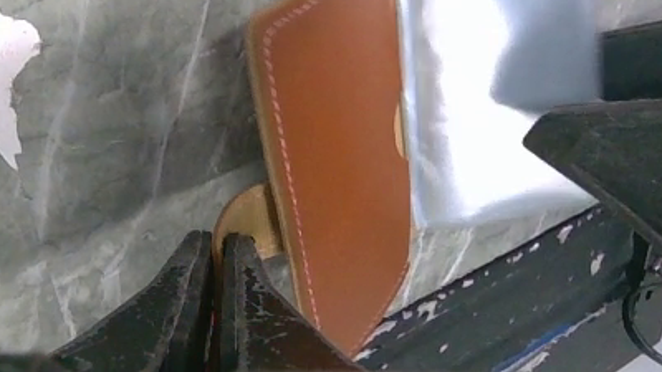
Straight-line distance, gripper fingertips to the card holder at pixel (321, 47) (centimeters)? 4.9 cm.
